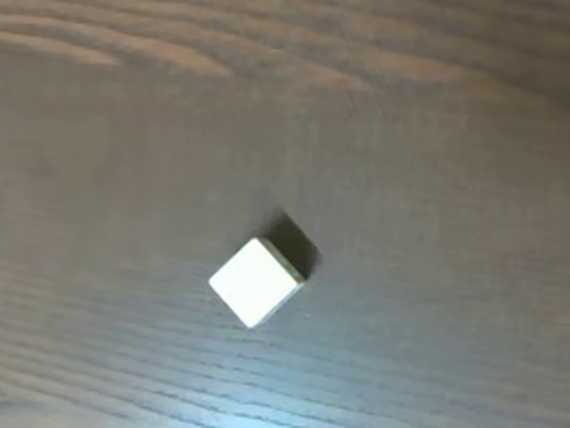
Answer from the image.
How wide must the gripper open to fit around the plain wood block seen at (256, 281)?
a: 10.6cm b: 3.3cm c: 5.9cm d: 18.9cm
b
